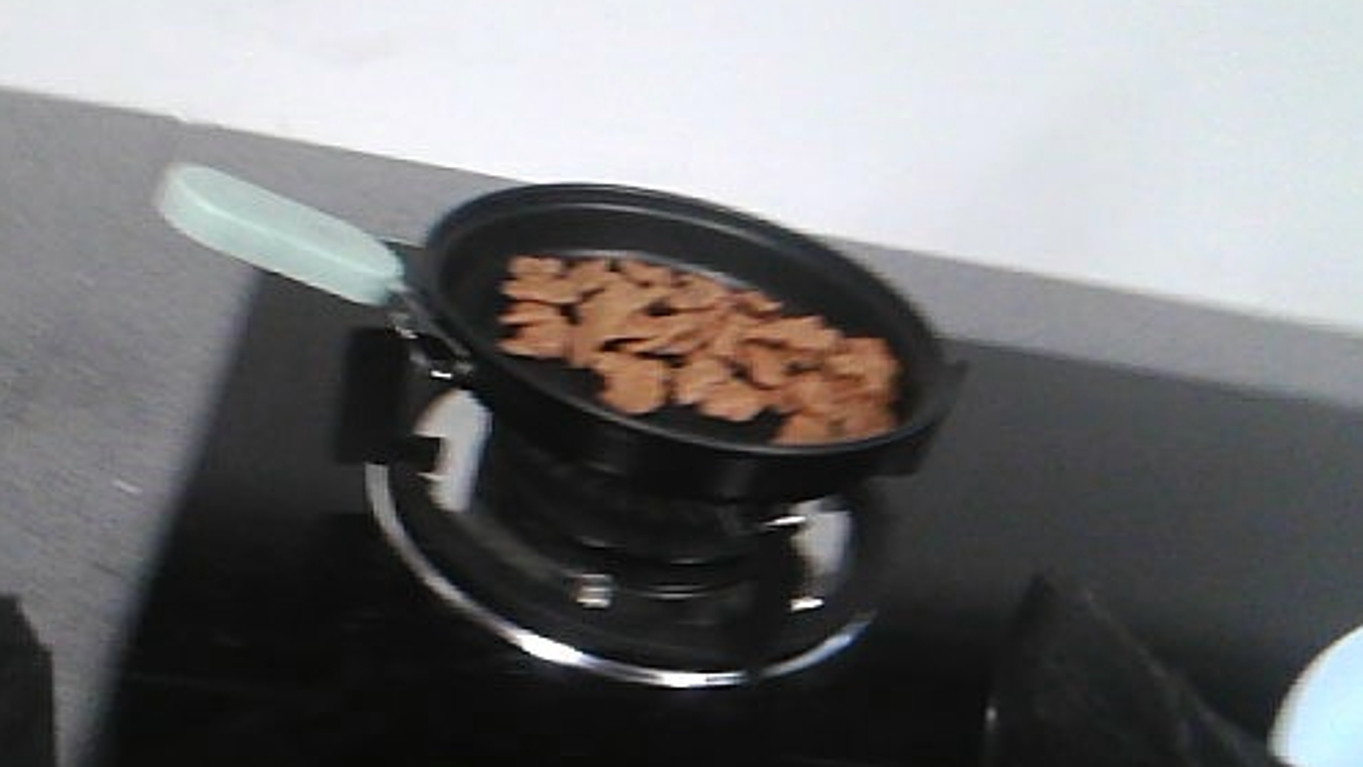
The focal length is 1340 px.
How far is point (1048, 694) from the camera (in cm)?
9.6
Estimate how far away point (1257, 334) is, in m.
0.724
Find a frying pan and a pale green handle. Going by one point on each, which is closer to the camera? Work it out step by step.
Frying pan: pixel (441, 298), depth ≈ 38.7 cm
Pale green handle: pixel (240, 221), depth ≈ 34.1 cm
Compare the depths: 34.1 < 38.7
Closer to the camera: pale green handle
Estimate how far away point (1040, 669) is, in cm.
9.7
